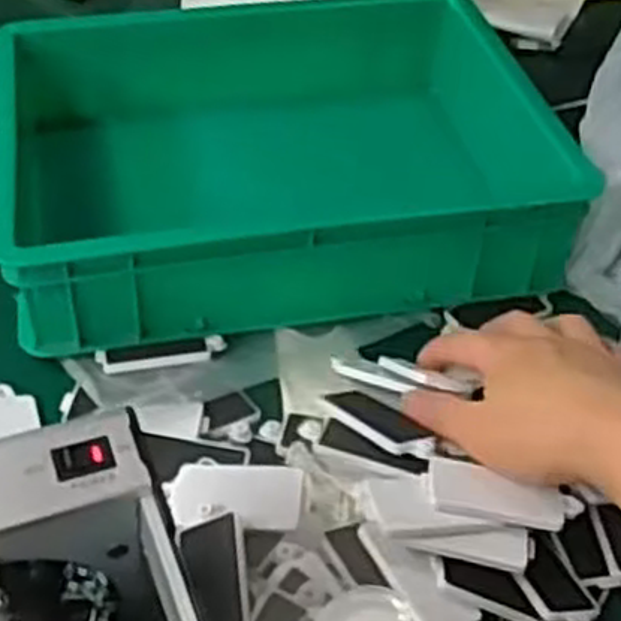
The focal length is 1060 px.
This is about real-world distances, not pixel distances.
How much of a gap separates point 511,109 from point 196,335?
0.829 feet

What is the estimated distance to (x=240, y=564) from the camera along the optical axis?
1.497 ft

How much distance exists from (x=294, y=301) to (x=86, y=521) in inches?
10.25

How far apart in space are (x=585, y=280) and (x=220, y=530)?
0.284 metres

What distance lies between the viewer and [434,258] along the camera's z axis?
0.608m

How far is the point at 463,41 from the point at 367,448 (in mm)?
349

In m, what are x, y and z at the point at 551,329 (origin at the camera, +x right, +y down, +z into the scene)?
(0.122, 0.010, 0.543)

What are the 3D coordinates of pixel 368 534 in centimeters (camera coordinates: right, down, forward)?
(2.6, 10.1, 48.3)

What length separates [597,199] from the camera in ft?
2.016

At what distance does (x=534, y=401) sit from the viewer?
0.473 metres

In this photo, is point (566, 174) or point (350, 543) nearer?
point (350, 543)

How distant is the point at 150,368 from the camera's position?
0.583m

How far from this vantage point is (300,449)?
0.515 meters

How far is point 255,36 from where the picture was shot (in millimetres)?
755

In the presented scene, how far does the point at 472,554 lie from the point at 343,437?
86mm

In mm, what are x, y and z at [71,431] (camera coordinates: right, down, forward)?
(-85, 43, 373)

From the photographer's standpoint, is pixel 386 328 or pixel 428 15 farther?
pixel 428 15

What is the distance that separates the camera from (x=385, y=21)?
761 millimetres

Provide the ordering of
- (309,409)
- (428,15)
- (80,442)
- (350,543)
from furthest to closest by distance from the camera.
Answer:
(428,15) → (309,409) → (350,543) → (80,442)

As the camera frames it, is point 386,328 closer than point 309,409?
No

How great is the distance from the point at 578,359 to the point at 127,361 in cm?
24.2

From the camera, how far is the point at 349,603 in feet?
1.126

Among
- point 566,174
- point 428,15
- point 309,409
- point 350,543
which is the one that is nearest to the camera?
point 350,543
